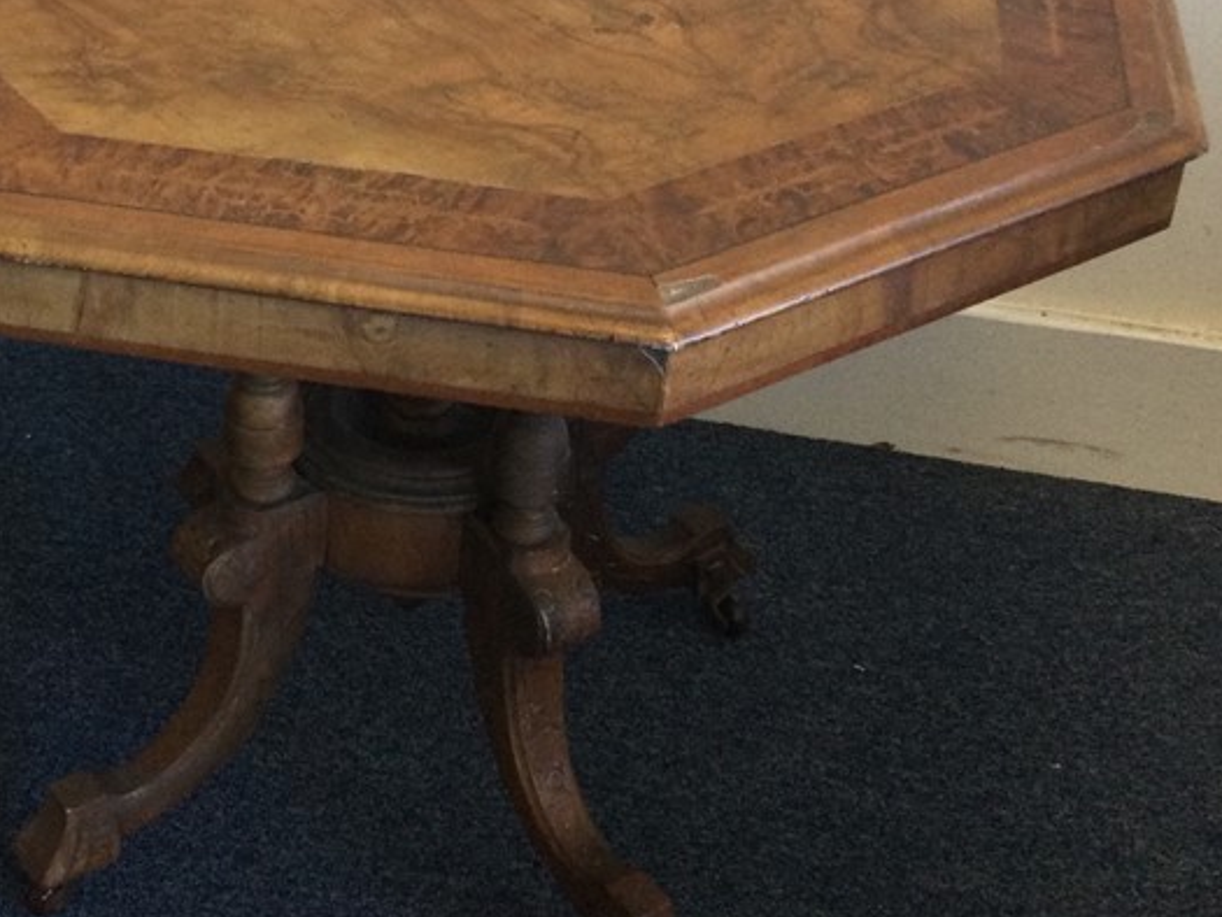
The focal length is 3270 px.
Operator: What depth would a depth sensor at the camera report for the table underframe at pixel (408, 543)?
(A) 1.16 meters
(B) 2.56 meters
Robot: (B)
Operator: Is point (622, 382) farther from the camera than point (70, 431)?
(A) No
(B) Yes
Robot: (A)
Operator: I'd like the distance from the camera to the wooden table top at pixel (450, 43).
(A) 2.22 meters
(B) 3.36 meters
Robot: (A)
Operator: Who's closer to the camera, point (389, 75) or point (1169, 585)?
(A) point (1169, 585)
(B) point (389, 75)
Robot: (B)
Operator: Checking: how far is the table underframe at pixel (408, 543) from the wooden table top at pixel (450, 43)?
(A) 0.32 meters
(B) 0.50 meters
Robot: (B)
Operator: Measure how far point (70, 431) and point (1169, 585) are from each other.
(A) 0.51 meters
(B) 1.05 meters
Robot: (B)
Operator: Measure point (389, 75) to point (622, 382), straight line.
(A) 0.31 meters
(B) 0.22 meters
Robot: (A)
